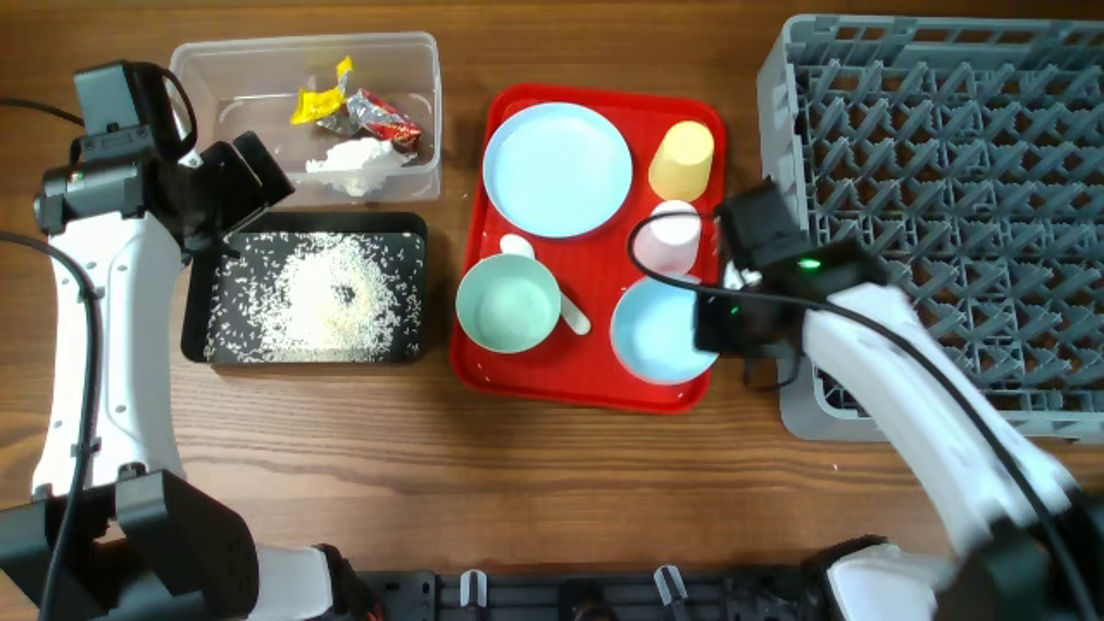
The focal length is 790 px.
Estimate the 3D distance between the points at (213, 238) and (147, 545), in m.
0.348
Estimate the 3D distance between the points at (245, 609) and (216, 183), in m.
0.365
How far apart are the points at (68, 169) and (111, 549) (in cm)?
24.3
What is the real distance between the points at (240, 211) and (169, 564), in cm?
35.6
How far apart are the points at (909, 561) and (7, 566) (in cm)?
59.2
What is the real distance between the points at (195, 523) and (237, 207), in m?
0.346
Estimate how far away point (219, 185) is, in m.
0.669
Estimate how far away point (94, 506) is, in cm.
42.2
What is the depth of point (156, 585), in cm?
43.3
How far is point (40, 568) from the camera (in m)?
0.398
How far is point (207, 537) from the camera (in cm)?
42.9
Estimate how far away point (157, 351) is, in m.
0.473
